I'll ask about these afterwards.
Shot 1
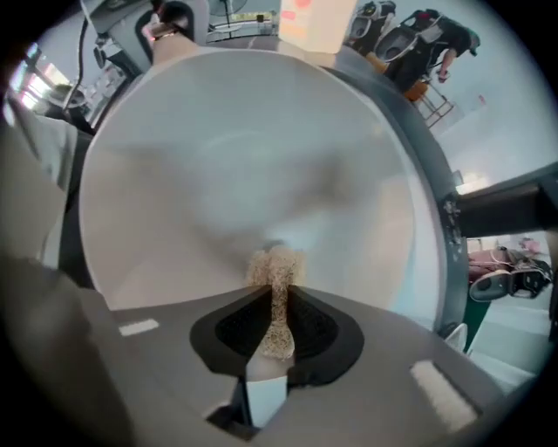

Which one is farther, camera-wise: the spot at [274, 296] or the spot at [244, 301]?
spot at [274, 296]
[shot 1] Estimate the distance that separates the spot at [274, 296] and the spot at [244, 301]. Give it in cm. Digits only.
3
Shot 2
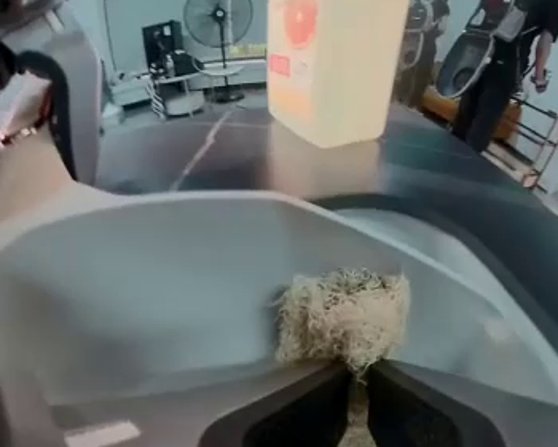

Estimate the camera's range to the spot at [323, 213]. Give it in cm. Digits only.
11
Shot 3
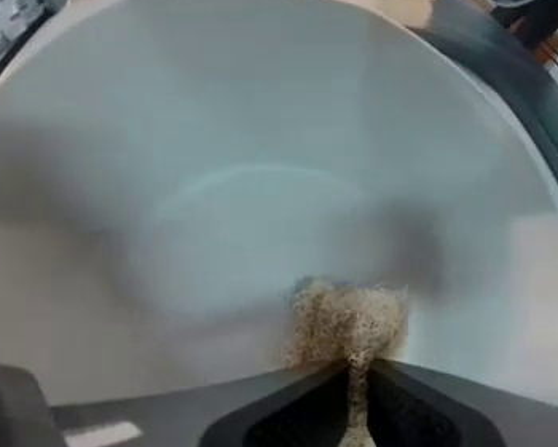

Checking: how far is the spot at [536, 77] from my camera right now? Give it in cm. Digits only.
10
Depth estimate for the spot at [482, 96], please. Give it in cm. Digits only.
9
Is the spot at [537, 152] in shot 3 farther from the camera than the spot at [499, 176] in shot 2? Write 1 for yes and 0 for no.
0
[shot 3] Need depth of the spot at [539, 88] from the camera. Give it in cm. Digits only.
10
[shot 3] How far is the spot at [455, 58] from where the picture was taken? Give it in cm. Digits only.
12
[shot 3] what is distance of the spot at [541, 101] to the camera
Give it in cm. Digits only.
10
